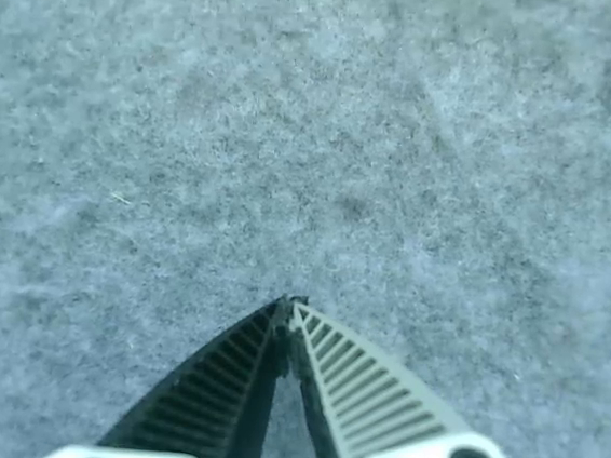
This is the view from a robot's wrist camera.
1. Is the point at (x=438, y=212) out past 10 inches from the camera? Yes or no?
no
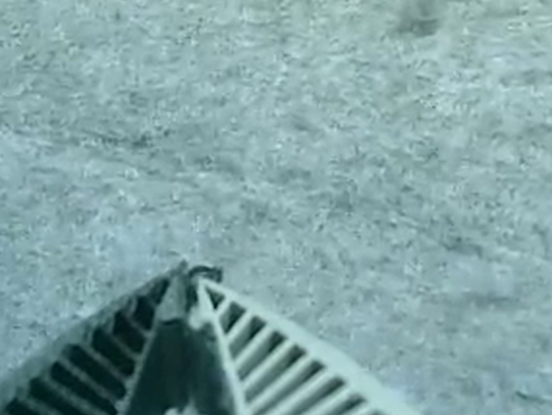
2. Is the point at (x=112, y=126) out past 4 inches from the camera? Yes or no?
yes
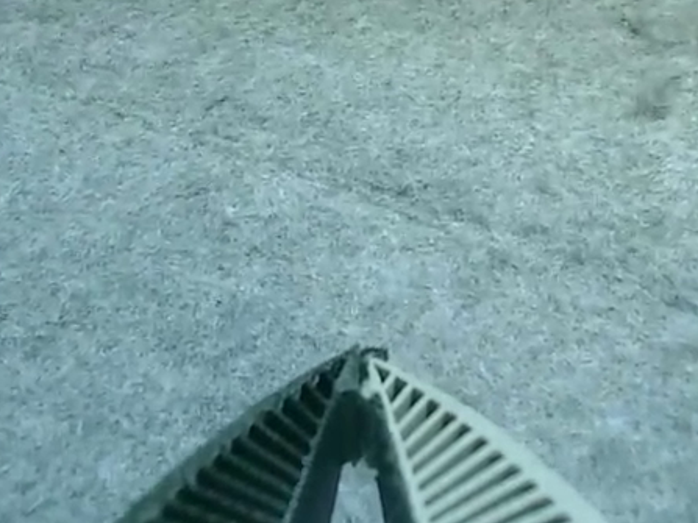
3. Is the point at (x=39, y=489) out past 5 inches from the camera? Yes or no?
yes
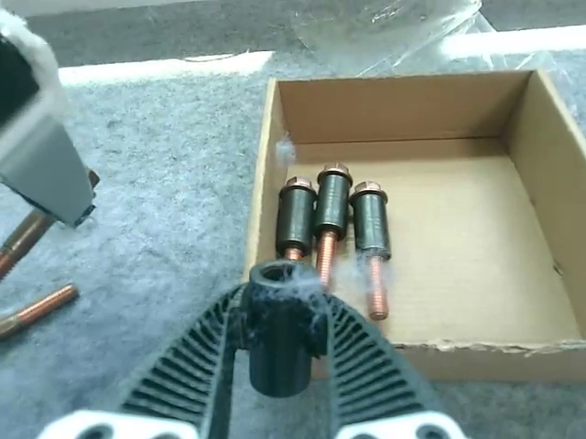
4. Is the point at (x=179, y=422) out past 2 inches from the camera? Yes or no?
yes
